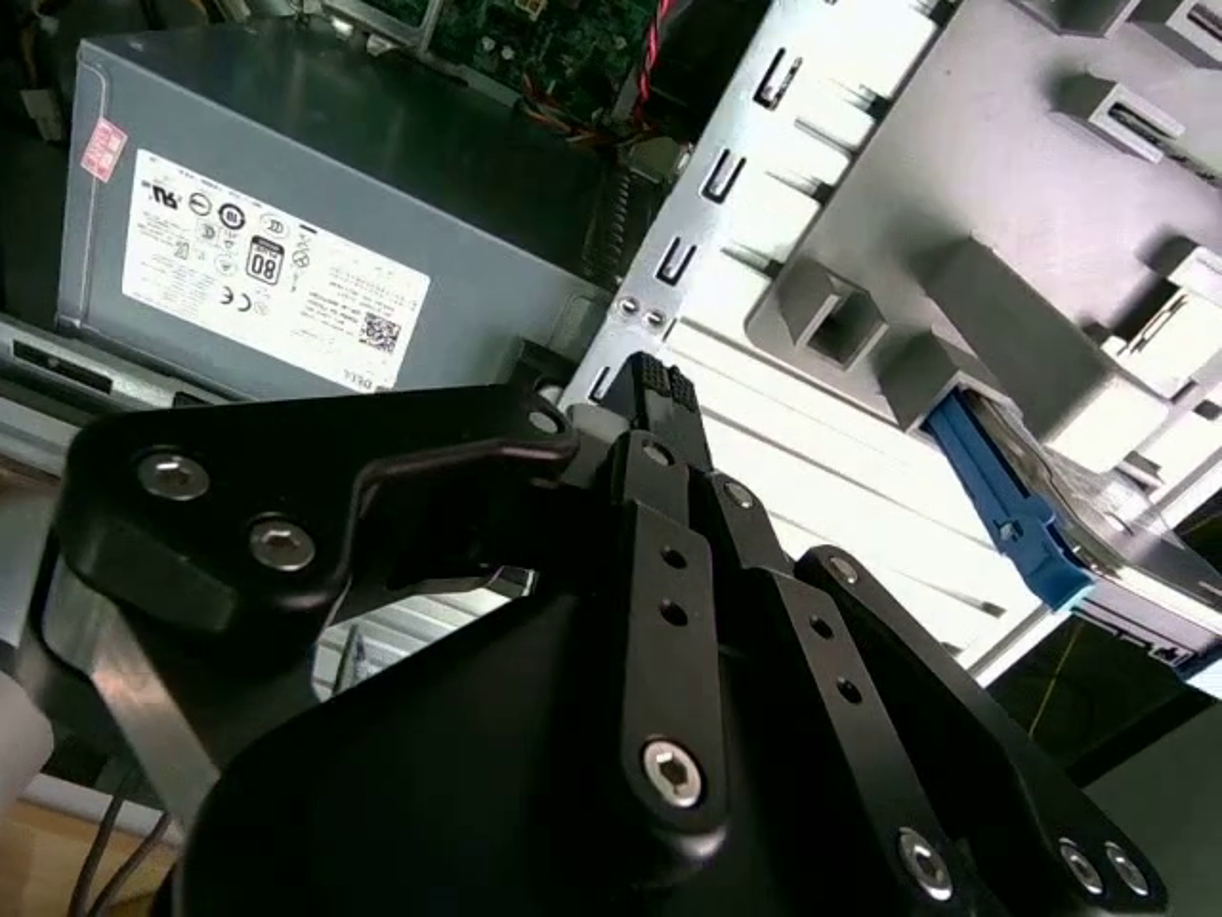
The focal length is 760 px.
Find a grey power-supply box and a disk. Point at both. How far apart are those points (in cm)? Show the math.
Grey power-supply box: at (289, 230), depth ≈ 19.6 cm
Disk: at (1016, 518), depth ≈ 27.4 cm
Difference across the image ≈ 24.7 cm
Depth difference = 27.4 - 19.6 = 7.8 cm
Total distance = √(difference across the image² + depth difference²) = √(24.7² + 7.8²) = 25.9 cm
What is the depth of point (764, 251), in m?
0.35
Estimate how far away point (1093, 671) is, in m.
1.61
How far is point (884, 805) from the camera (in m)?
0.07
